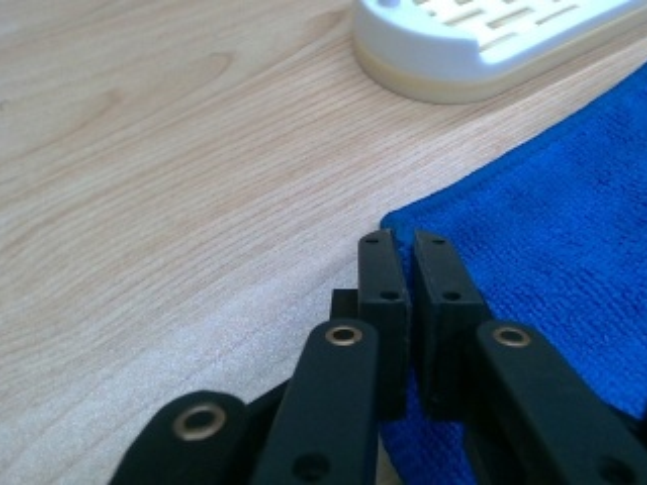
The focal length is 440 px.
Query: What distance is the spot at pixel (x=401, y=215) from the camera at, in inches? Number only.
Result: 4.5
Query: What distance is the spot at pixel (x=575, y=23) from the camera at, in inches? Number only.
Result: 5.7
Query: What distance is the spot at pixel (x=490, y=146) from the camera at, in inches? Number only.
Result: 5.5
Query: What distance is the spot at pixel (x=237, y=71) from the camera at, in inches? Number only.
Result: 6.4
Query: What distance is the spot at pixel (x=142, y=382) from the camera at, in inches? Number only.
Result: 4.2
Query: What distance is the spot at pixel (x=419, y=110) from the camera at, in inches? Number only.
Result: 5.9
Query: If you stretched a string from the spot at pixel (x=575, y=23) straight to the spot at pixel (x=368, y=73), how long would it be, in inches? Number only.
Result: 2.9
